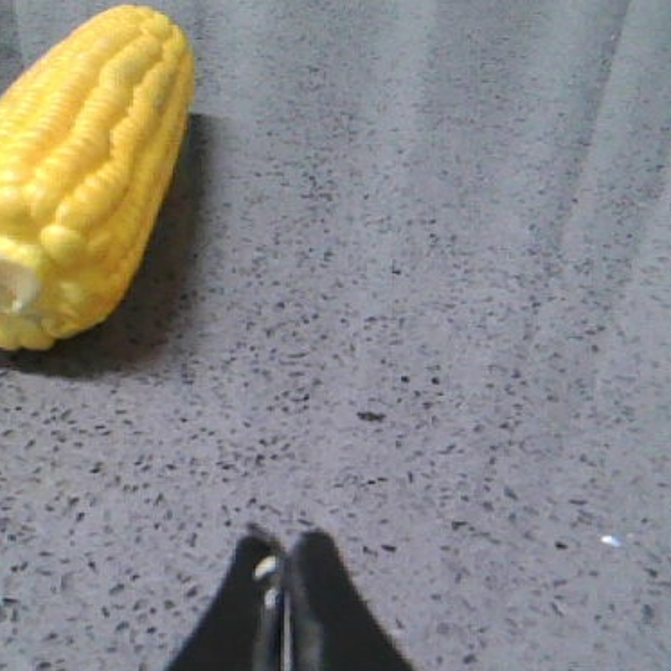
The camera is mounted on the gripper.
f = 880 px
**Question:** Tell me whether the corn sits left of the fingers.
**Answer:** Yes

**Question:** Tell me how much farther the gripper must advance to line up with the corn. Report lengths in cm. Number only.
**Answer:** 8.2

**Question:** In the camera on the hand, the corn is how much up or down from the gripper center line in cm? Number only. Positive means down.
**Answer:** -3.3

